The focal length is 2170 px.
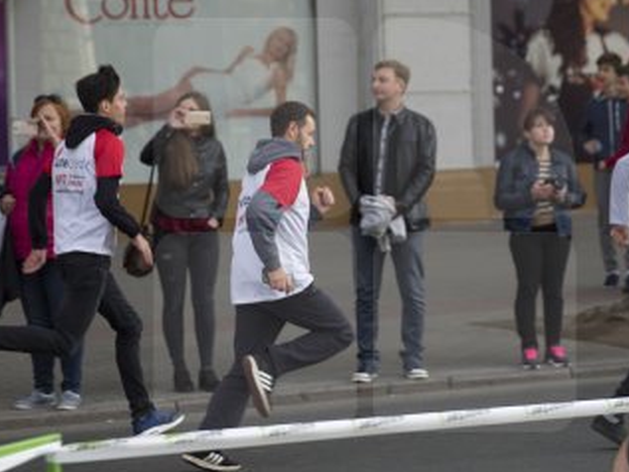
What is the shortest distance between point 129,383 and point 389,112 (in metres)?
2.67

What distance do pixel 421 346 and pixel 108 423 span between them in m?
2.19

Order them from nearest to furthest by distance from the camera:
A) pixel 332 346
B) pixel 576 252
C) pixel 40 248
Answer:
pixel 332 346
pixel 40 248
pixel 576 252

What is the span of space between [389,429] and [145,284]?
11769 mm

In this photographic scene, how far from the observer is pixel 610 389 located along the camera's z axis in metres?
12.7

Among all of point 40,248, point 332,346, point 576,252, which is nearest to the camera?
point 332,346

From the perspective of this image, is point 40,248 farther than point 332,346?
Yes

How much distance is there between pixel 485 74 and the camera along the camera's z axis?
955 inches

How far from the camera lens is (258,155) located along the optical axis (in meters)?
9.72

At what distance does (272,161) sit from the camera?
9677mm

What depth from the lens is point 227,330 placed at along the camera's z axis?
51.0 ft

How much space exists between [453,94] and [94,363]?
1031 centimetres

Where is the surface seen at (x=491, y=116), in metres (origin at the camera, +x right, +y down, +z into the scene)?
(1.98, -1.35, 24.31)

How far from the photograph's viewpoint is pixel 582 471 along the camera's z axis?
9.71 meters

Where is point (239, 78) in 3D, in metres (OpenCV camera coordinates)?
(-0.81, -1.70, 23.38)

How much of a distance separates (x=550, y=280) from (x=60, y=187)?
11.7 ft

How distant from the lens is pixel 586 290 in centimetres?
1771

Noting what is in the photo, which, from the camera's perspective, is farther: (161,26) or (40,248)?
(161,26)

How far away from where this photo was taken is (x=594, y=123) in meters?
18.4

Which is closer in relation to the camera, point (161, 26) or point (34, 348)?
point (34, 348)

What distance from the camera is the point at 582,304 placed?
1674cm

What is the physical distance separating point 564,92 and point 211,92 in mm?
4156

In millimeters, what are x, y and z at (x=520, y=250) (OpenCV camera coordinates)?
(1267, 91, 13326)
